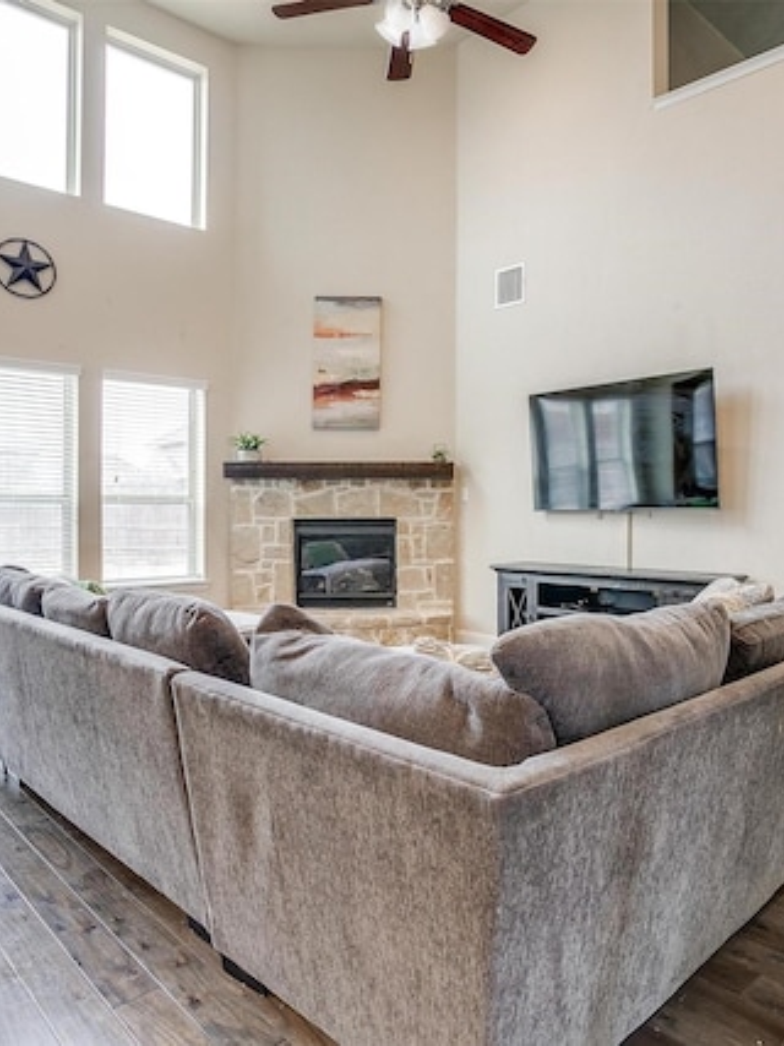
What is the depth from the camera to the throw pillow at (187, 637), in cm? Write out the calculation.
Opposite edges: (107, 601), (248, 654)
Physical size parallel to the image plane ≈ 38.1 cm
Apparent size = sqrt((248 - 107)^2 + (654 - 601)^2) = 151 px
Focal length ≈ 740 px
Depth = focal length * physical size / apparent size = 740 * 38.1 / 151 = 186.7 cm
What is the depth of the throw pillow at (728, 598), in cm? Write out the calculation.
Opposite edges: (701, 591), (772, 600)
Physical size parallel to the image plane ≈ 26.1 cm
Apparent size = sqrt((772 - 701)^2 + (600 - 591)^2) = 72 px
Depth = focal length * physical size / apparent size = 740 * 26.1 / 72 = 268.2 cm
